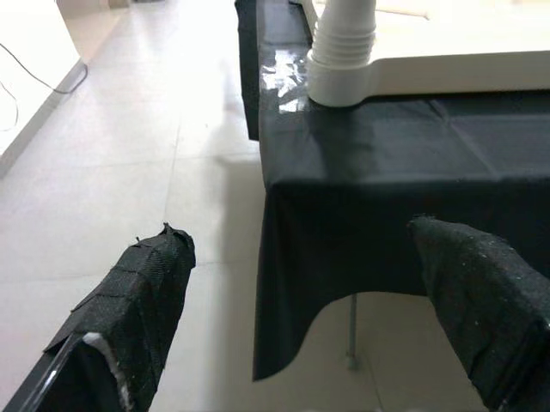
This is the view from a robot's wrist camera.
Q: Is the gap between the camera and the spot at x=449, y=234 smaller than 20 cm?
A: yep
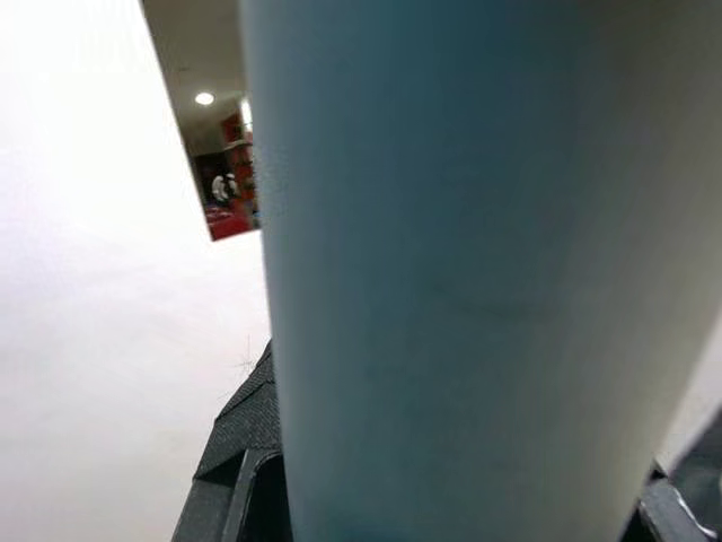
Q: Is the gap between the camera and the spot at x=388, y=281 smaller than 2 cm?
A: nope
